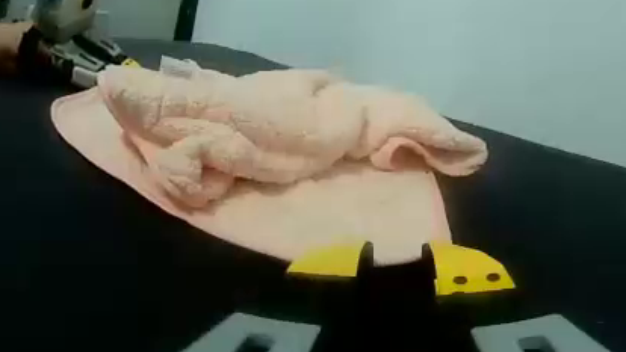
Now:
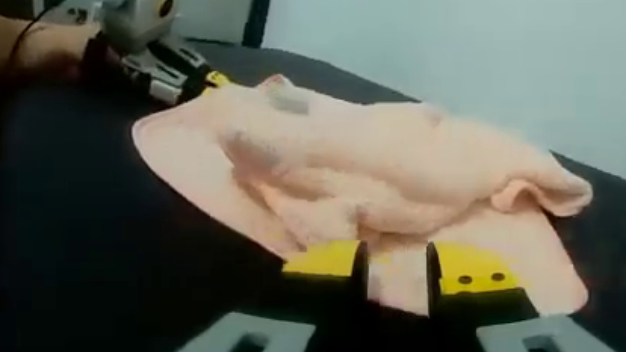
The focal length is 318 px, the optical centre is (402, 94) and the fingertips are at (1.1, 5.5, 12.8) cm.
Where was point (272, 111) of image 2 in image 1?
[158, 77]
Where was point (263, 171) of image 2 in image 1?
[137, 126]
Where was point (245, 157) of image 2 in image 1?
[125, 116]
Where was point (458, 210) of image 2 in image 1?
[325, 164]
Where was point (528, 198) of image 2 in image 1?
[412, 156]
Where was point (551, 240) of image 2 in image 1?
[428, 195]
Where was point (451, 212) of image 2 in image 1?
[314, 165]
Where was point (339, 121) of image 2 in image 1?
[213, 83]
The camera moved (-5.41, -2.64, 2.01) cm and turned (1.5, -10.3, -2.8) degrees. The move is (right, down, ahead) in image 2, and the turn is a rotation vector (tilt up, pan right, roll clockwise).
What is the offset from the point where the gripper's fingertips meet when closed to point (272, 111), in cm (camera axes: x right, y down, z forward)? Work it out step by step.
In image 1: (158, 77)
Lens distortion: too large to triangulate
Depth by eye ≈ 18.8 cm
Right of the camera ≈ -8.2 cm
Down from the camera ≈ 1.1 cm
Offset = (right, down, depth) − fingertips = (-8.2, 1.1, 18.8) − (1.1, 5.5, 12.8) = (-9.3, -4.4, 6.0) cm
Would closing now pinch that exact spot? no
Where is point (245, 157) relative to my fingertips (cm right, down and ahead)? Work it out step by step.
In image 1: (125, 116)
Lens distortion: too large to triangulate
Depth by eye ≈ 14.8 cm
Right of the camera ≈ -8.1 cm
Down from the camera ≈ 3.3 cm
Offset = (right, down, depth) − fingertips = (-8.1, 3.3, 14.8) − (1.1, 5.5, 12.8) = (-9.2, -2.2, 2.0) cm
Would closing now pinch that exact spot? no
